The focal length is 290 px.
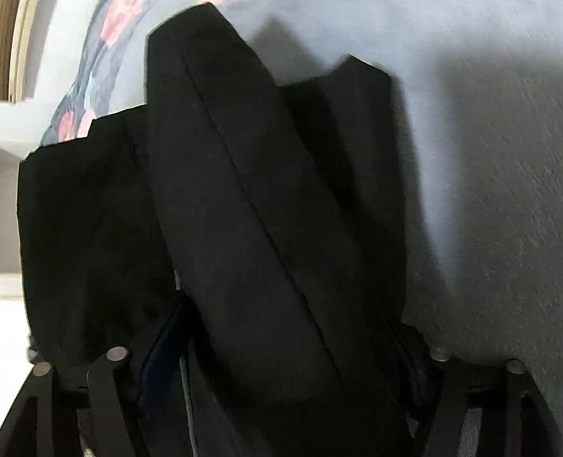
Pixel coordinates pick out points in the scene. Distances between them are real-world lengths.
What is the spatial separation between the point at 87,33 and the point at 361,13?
2.730ft

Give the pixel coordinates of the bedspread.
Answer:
[535, 192]

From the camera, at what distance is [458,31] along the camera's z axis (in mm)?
61

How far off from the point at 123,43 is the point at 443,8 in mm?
478

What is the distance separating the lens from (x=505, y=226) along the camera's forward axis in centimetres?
6.1

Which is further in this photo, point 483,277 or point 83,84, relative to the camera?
point 83,84

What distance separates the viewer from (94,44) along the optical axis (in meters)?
0.477

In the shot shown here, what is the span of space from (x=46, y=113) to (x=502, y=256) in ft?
4.023

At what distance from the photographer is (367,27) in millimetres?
83

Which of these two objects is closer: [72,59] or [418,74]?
[418,74]

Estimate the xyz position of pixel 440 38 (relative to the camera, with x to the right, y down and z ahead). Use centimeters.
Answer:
(5.1, -6.0, 6.6)

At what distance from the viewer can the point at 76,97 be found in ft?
2.069

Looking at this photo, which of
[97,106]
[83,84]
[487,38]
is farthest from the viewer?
[83,84]

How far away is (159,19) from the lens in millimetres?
242

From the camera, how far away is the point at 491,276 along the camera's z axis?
64 mm

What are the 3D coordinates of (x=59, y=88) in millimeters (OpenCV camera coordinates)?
(-743, -465, 660)

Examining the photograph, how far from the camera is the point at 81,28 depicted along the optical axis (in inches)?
19.29

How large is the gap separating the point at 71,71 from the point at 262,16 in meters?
0.906
